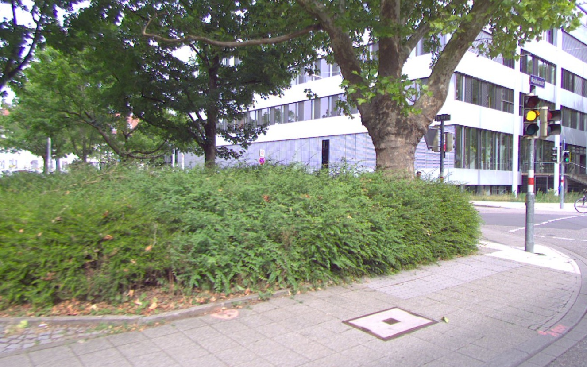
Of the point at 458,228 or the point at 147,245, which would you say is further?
the point at 458,228

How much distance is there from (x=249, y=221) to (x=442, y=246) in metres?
3.55

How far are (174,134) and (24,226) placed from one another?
15.5m

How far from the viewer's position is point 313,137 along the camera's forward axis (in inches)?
1727

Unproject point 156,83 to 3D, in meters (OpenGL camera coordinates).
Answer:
(-5.18, 3.64, -16.65)

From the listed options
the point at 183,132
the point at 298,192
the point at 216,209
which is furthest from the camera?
the point at 183,132

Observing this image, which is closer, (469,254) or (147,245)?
(147,245)

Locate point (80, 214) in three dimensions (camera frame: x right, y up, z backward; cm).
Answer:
(-230, -32, -481)

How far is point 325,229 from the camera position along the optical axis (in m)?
5.90

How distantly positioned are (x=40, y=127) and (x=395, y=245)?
2315cm

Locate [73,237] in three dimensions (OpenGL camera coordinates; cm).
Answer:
(-231, -55, -466)

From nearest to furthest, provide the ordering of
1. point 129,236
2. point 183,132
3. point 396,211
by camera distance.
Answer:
point 129,236 < point 396,211 < point 183,132

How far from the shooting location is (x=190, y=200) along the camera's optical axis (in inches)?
240

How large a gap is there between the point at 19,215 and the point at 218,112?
14.4 m

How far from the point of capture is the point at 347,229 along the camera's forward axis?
5870 millimetres

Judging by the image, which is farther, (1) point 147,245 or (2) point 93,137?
(2) point 93,137

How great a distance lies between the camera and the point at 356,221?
19.6ft

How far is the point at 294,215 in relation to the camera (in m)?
6.04

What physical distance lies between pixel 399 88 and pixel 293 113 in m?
42.0

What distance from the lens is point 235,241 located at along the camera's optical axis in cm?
529

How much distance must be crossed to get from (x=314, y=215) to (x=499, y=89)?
35.1m

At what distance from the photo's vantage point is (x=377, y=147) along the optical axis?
8174mm

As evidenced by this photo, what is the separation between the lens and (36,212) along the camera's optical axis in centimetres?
484
